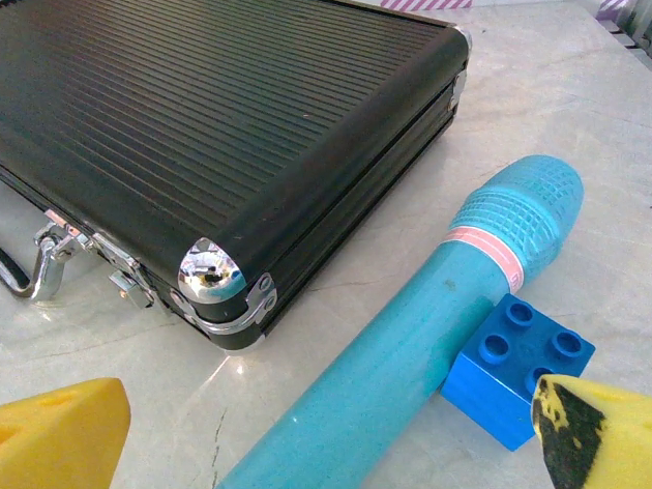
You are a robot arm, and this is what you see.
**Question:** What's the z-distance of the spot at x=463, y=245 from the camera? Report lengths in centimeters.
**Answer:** Around 16.0 cm

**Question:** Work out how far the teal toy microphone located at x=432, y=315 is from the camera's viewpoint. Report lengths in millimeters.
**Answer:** Around 144 mm

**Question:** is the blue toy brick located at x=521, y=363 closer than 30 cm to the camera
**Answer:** Yes

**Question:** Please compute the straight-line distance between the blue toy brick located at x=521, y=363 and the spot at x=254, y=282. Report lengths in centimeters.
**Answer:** Around 9.1 cm

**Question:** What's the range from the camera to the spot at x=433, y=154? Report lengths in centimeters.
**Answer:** Around 25.4 cm

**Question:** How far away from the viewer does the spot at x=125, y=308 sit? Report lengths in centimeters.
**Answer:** Around 19.2 cm

